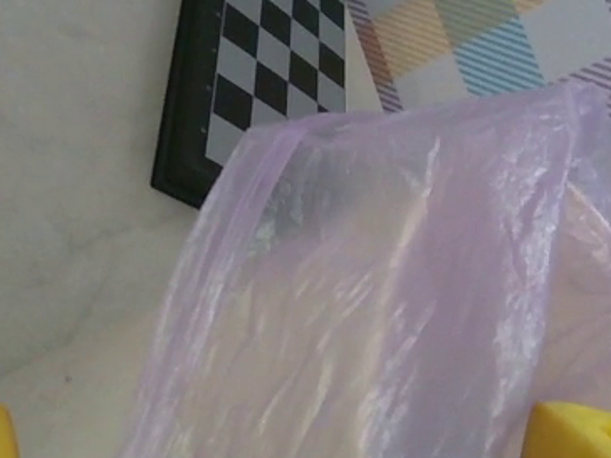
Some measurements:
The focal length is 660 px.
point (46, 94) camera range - 435 millimetres
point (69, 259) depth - 414 millimetres
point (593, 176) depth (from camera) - 259 millimetres
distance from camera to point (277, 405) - 118 millimetres
